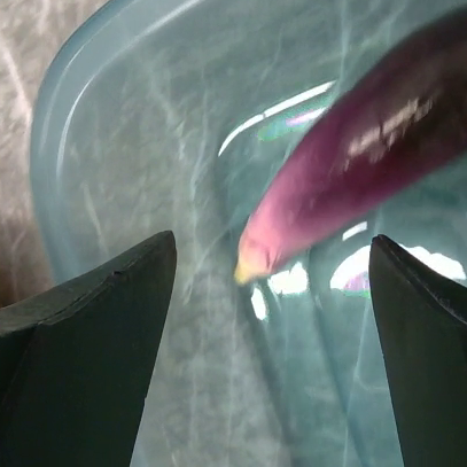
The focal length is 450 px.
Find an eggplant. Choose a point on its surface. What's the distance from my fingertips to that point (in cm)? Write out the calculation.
Where the fingertips would meet: pixel (269, 245), depth ~ 14.9 cm
Eggplant: pixel (456, 82), depth ~ 13.8 cm
Forward = object depth - fingertip depth = 13.8 - 14.9 = -1.1 cm
Right of the fingertips ~ 5.8 cm
Down from the fingertips ~ -5.1 cm
Straight-line distance = sqrt(forward**2 + right**2 + down**2) = sqrt((-1.1)**2 + 5.8**2 + (-5.1)**2) = 7.8 cm
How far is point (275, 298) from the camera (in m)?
0.242
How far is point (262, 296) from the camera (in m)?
0.247
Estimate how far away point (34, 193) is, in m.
0.326
